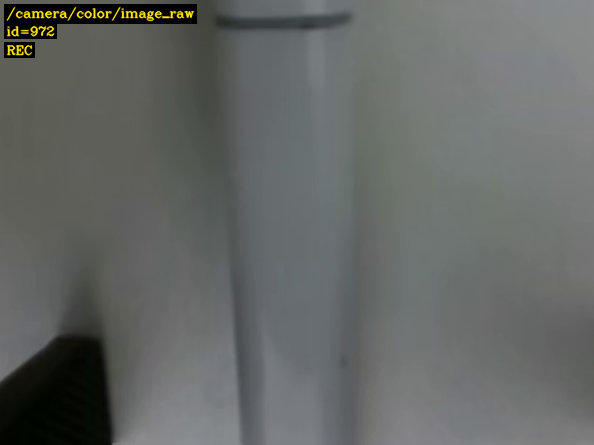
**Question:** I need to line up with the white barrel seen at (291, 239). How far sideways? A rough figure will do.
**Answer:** It's 1 cm to the left.

